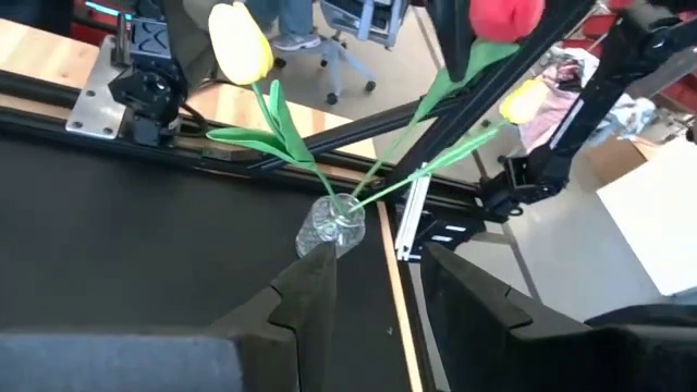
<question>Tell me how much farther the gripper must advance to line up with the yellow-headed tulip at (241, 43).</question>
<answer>0.128m</answer>
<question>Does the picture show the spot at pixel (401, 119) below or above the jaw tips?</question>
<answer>above</answer>
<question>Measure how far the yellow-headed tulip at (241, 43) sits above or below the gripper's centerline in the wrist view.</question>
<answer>up by 0.071m</answer>
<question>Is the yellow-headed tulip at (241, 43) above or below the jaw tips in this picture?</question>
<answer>above</answer>
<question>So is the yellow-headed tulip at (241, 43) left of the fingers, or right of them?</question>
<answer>left</answer>
